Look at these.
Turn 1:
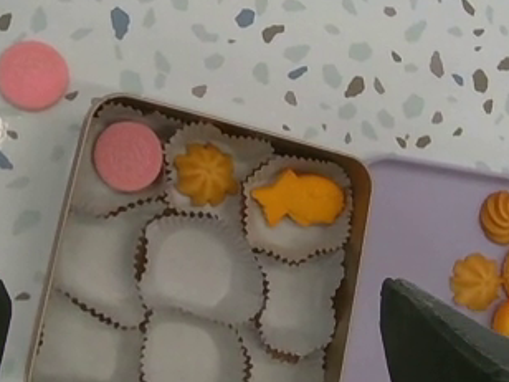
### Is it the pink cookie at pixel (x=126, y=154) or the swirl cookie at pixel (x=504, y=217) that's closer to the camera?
That's the pink cookie.

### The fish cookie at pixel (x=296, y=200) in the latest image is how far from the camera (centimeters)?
The camera is 43.6 cm from the fish cookie at pixel (x=296, y=200) in the latest image.

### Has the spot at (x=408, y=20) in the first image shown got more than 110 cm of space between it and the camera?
no

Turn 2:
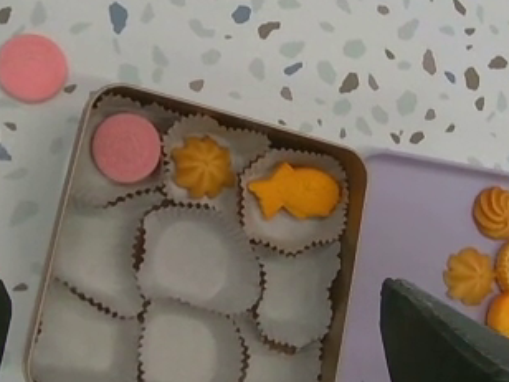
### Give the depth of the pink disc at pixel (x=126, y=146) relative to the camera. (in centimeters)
It's 40.2 cm away.

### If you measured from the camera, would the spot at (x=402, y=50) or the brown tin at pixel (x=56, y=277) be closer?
The brown tin at pixel (x=56, y=277), it seems.

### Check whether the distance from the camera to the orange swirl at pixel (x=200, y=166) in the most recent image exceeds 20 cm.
yes

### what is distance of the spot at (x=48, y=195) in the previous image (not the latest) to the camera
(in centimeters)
That's 40.3 cm.

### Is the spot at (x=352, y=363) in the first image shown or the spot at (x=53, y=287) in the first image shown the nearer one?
the spot at (x=53, y=287) in the first image shown

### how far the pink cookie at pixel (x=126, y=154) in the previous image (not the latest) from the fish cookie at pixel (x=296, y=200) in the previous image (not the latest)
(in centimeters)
Roughly 11.8 cm in a straight line.

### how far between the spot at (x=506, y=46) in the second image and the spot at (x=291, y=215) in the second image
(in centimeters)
Around 24.6 cm, point to point.

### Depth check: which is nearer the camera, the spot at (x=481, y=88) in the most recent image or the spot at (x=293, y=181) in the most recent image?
The closer one is the spot at (x=293, y=181) in the most recent image.

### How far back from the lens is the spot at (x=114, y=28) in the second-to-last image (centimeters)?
That's 42.5 cm.

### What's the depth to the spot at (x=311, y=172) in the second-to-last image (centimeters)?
Roughly 43.9 cm.

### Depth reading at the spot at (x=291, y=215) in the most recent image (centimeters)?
Roughly 45.0 cm.

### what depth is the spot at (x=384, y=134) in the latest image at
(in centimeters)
The spot at (x=384, y=134) in the latest image sits about 49.1 cm away.

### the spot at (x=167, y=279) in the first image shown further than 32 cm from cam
yes

